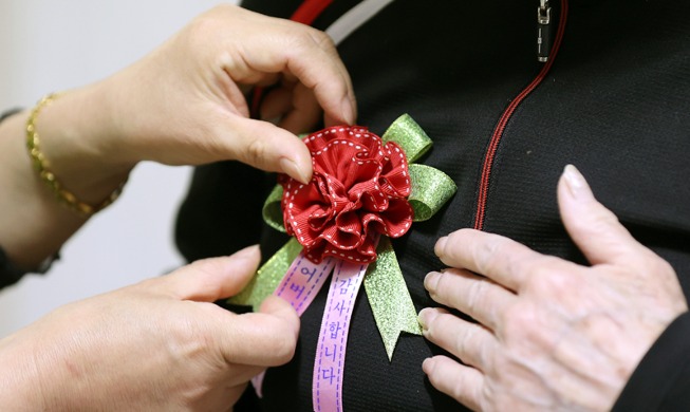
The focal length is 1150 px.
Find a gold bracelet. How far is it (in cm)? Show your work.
Pixel: (51, 175)
Opposite edges: (26, 120), (90, 214)
Apparent size = sqrt((90 - 26)**2 + (214 - 120)**2) = 114 px
Actual size ~ 5.7 cm
Distance = focal length * actual size / apparent size = 1150 * 5.7 / 114 = 57.5 cm
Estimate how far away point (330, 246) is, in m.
0.470
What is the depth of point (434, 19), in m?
0.491
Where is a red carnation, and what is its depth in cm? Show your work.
Pixel: (349, 195)
Opposite edges: (313, 261), (379, 137)
Apparent size = sqrt((379 - 313)**2 + (261 - 137)**2) = 140 px
Actual size ~ 5.7 cm
Distance = focal length * actual size / apparent size = 1150 * 5.7 / 140 = 46.8 cm
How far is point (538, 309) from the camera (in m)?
0.412
